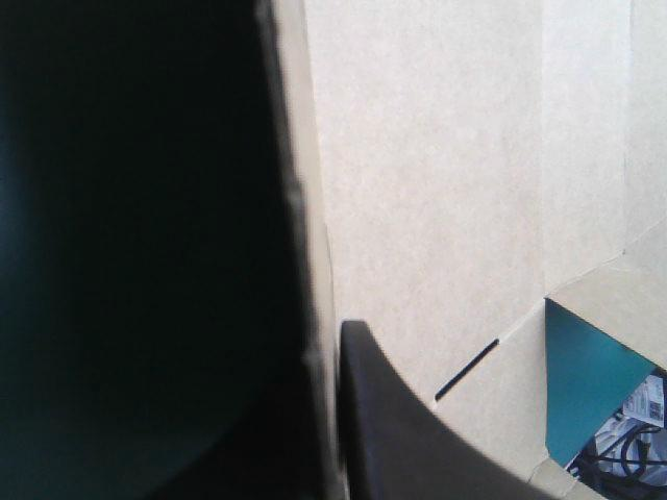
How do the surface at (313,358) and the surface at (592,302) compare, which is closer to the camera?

surface at (313,358)

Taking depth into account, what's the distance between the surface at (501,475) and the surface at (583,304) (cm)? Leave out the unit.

30.5

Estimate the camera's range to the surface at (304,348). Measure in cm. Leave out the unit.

10.1

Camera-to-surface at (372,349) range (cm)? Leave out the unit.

10.0

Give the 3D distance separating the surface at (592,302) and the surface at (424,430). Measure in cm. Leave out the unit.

30.5

